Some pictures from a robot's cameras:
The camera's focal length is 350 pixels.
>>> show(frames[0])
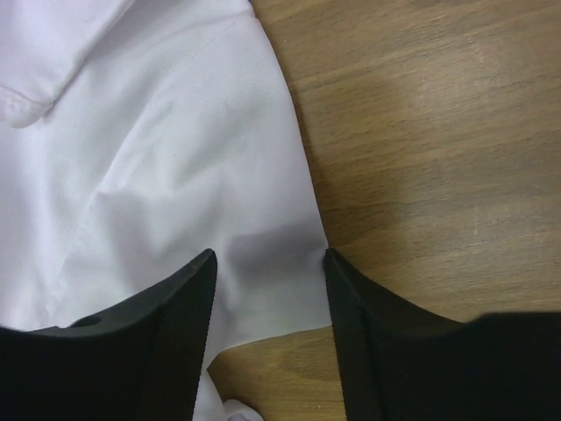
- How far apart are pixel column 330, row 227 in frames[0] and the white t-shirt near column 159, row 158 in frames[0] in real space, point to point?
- 3.3 inches.
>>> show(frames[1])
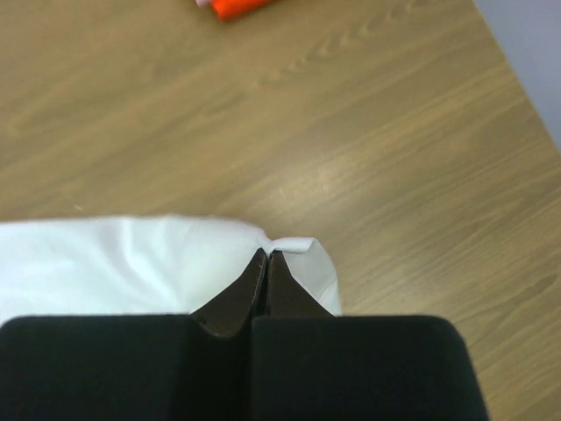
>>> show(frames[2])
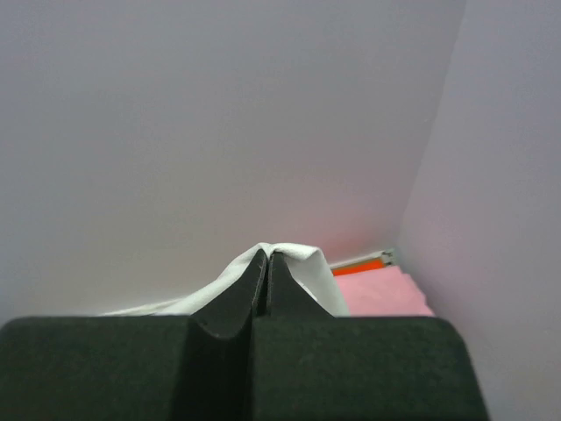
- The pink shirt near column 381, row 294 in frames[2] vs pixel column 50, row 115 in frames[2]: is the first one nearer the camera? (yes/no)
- No.
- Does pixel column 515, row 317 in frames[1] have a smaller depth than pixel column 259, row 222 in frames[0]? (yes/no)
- No.
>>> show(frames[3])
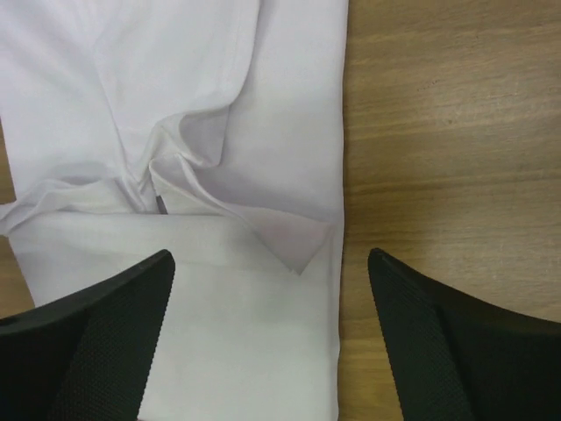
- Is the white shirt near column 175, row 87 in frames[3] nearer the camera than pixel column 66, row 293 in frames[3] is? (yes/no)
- Yes.
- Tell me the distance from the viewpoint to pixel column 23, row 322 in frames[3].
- 3.0 inches.
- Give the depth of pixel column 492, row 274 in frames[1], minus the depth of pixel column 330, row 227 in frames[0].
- 6.4 inches.
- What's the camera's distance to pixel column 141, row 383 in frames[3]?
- 4.5 inches.
